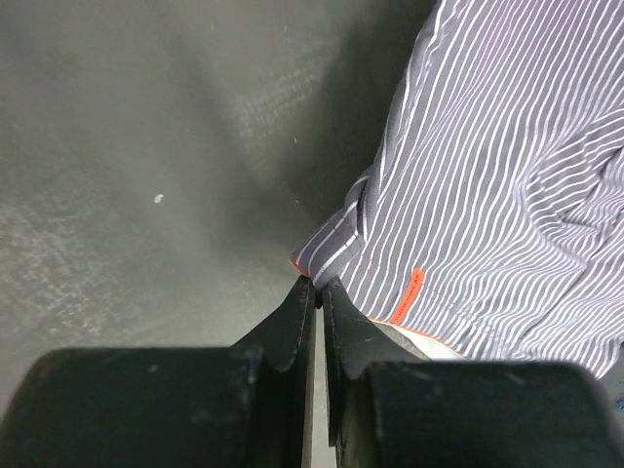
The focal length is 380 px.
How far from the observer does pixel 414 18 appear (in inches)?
6.93

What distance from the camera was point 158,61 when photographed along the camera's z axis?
0.470 feet

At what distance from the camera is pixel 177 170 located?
157 mm

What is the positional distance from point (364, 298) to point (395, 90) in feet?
0.34

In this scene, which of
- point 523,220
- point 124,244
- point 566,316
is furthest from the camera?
point 566,316

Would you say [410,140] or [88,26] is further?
[410,140]

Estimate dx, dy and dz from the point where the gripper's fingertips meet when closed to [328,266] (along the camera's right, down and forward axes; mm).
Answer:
(3, -8, -10)

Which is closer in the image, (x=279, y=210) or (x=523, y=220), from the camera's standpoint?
(x=279, y=210)

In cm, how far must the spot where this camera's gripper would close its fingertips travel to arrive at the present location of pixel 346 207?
3.3

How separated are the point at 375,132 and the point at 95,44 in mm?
121

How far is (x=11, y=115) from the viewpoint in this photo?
0.13 m

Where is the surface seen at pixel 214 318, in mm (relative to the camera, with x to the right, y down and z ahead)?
(-49, 40, 181)

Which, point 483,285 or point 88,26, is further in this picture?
point 483,285

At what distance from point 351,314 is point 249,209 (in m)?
0.09

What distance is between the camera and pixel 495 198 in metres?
0.21

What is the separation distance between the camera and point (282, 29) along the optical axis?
156 mm

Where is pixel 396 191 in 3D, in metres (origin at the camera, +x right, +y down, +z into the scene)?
(0.039, -0.021, 0.190)

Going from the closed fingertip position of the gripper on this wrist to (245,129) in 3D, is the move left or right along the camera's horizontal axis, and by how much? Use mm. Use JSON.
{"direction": "left", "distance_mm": 32}

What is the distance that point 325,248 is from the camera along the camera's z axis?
5.66 inches

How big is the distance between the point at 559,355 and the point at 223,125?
290 millimetres

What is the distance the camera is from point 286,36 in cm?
15.7

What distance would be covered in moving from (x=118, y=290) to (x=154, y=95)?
0.08 m

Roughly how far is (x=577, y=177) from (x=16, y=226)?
0.29 m

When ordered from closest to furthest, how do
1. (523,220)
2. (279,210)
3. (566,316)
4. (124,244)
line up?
(124,244) < (279,210) < (523,220) < (566,316)

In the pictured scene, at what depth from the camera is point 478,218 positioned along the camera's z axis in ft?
0.69

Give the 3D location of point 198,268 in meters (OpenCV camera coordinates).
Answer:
(-0.053, 0.015, 0.171)

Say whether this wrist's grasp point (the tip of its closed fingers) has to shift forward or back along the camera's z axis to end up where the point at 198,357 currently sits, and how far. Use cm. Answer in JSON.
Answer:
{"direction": "back", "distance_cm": 11.5}
